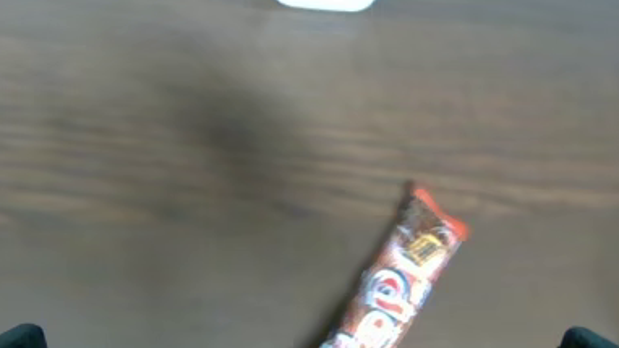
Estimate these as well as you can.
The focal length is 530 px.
Question: Could you estimate how much farther the spot at (616,110) is from the camera than the spot at (2,109)? Use meters.
Answer: ~0.155 meters

Question: The spot at (42,78) closer than 0.2 meters to the lens? Return a boolean.
Answer: False

Question: So how far away from us is the spot at (614,331) in this picture? Use meters.
Answer: ~0.404 meters

Question: Where along the depth axis is the spot at (341,186), counting from the camera? Use meters.
Answer: ~0.394 meters

Question: The spot at (352,271) — depth? Use meters.
Answer: ~0.369 meters

